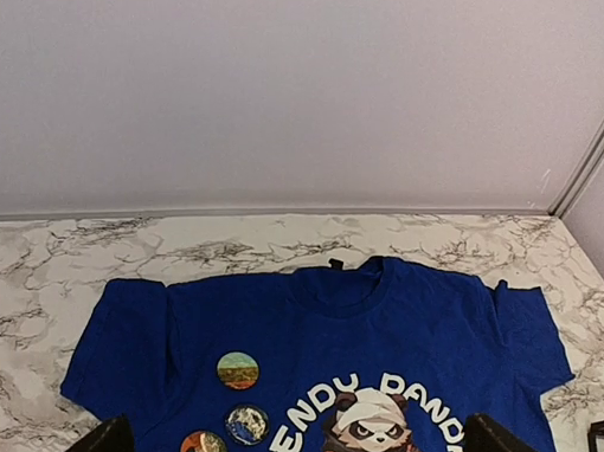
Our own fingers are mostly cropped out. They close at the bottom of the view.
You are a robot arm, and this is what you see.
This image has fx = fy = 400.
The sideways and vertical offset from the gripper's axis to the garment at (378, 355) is 9.6 cm to the right and 22.1 cm down.
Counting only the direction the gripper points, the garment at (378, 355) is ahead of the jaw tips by 28.1 cm.
